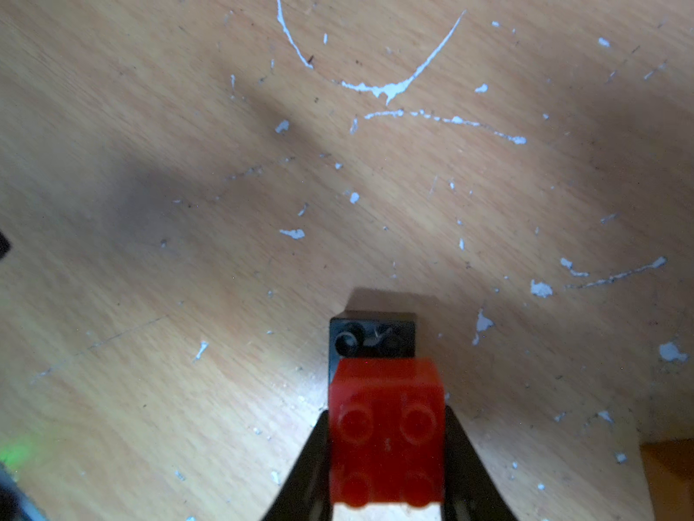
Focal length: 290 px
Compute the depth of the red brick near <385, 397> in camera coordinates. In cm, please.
Around 8 cm
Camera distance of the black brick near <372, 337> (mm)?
Around 104 mm
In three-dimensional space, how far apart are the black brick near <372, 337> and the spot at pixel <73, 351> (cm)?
Around 16 cm
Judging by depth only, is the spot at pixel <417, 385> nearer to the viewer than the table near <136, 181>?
Yep
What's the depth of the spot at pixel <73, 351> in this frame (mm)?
Around 161 mm
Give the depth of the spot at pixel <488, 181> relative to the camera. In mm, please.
Around 114 mm
